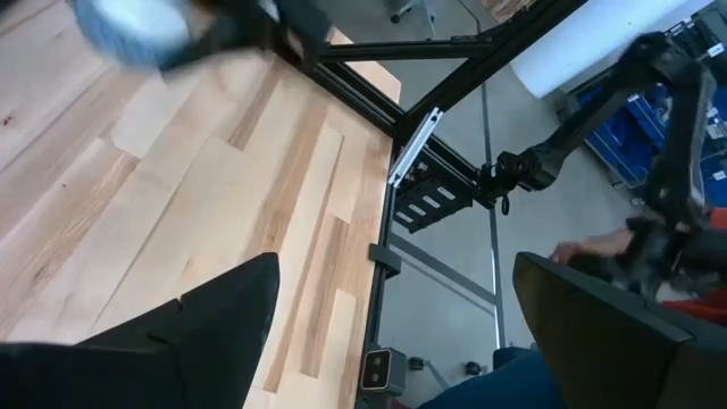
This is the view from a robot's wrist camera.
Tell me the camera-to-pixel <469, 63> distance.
around 58.9 centimetres
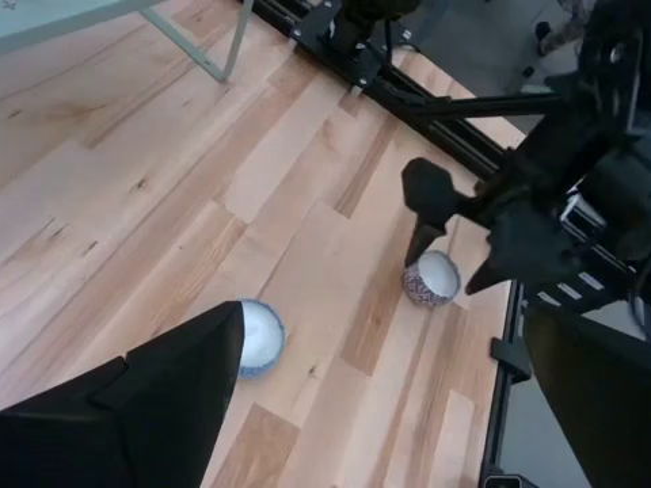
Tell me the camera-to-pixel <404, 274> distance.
around 48.6 centimetres
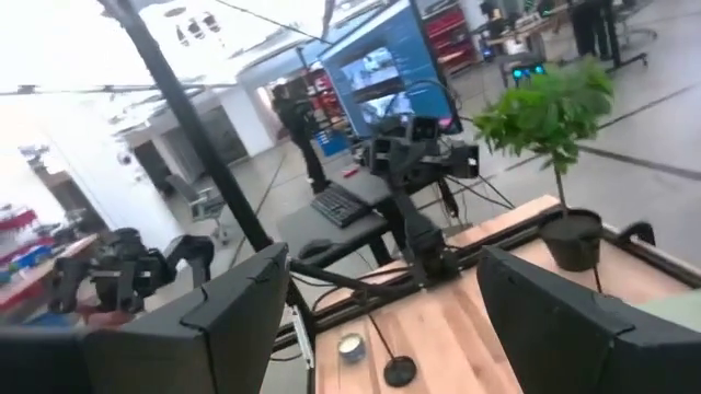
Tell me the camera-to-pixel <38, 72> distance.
around 344.2 centimetres
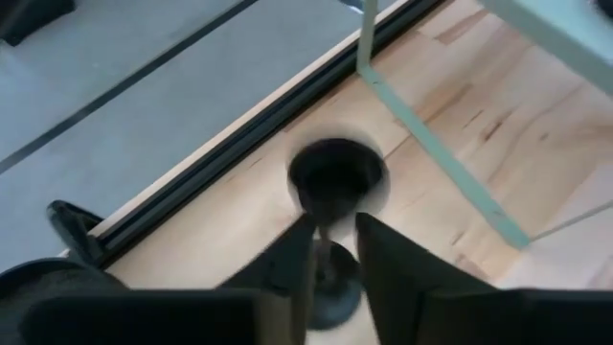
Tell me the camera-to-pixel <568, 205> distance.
around 25.8 centimetres
